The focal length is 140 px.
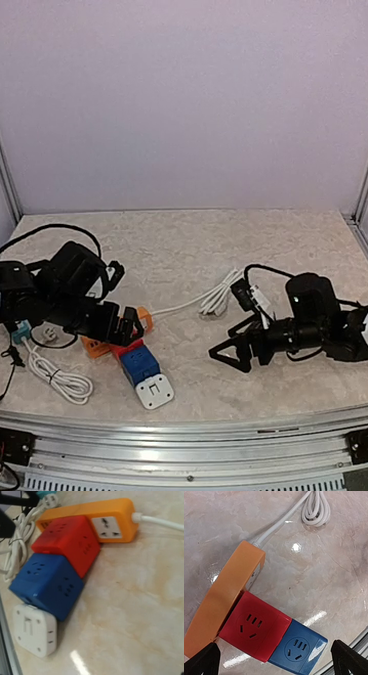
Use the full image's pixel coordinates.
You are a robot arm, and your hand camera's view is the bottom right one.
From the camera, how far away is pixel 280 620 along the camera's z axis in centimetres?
13.7

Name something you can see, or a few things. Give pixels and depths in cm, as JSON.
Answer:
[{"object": "red cube", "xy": [253, 629], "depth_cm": 13.2}]

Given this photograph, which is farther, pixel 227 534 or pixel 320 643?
pixel 227 534

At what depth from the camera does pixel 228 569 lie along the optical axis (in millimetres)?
141

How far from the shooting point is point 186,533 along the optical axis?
0.573 ft

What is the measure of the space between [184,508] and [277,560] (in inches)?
7.62

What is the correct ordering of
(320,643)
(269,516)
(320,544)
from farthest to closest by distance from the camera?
(320,544) → (269,516) → (320,643)

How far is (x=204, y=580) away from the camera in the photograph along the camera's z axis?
0.18 meters

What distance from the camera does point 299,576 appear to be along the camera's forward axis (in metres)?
0.22

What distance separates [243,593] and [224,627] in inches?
1.65

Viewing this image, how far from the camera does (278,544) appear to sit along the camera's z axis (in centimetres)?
21.8

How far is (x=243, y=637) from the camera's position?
0.13 metres

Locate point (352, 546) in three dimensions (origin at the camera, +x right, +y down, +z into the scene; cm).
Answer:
(17.8, -8.4, 27.3)

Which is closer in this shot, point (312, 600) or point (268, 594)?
point (268, 594)

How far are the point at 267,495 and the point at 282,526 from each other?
7.3 cm

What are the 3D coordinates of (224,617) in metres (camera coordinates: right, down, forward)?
(-0.053, 0.035, 0.130)

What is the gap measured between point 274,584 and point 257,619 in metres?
0.08

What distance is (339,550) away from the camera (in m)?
0.26
